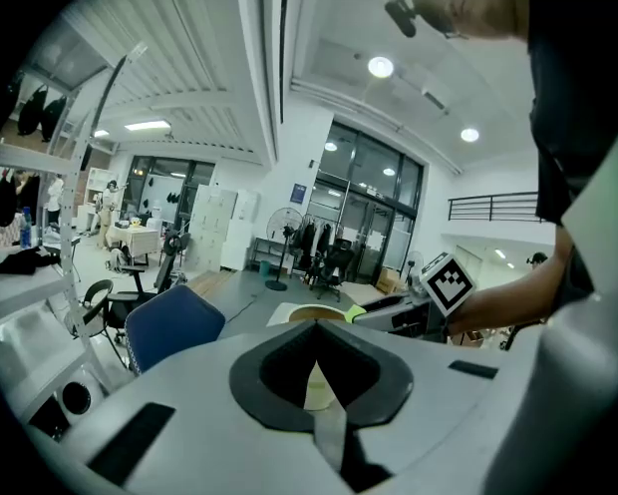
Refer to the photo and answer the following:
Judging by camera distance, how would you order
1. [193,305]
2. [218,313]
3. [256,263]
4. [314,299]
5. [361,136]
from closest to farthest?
[193,305] < [218,313] < [314,299] < [256,263] < [361,136]

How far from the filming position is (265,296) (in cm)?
221.9

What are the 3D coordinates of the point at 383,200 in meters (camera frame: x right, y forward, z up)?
(2.162, 4.015, 1.390)

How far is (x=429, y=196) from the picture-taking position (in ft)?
13.03

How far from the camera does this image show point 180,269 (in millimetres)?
2609

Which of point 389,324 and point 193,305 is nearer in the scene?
point 389,324

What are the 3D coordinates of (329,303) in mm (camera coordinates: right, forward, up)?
(353, 2515, -983)

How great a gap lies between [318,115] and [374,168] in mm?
2202

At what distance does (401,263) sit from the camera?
4.45m

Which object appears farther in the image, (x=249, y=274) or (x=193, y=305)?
(x=249, y=274)

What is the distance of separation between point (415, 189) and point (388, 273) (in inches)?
122.72

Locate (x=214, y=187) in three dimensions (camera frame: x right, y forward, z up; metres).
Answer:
(-1.973, 2.749, 1.258)

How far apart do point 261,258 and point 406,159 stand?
5.50 m

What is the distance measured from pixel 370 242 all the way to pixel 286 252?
7.900 feet

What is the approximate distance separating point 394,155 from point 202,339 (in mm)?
5872

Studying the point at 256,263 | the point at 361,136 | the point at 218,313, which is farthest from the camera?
the point at 361,136

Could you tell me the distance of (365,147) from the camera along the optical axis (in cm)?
389.5

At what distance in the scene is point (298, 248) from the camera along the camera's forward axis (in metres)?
3.46

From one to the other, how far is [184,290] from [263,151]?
2808mm

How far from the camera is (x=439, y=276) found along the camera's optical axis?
168mm

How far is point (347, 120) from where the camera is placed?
3437mm

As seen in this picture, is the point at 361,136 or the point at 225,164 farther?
the point at 361,136

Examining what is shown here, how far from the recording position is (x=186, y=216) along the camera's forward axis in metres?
3.38
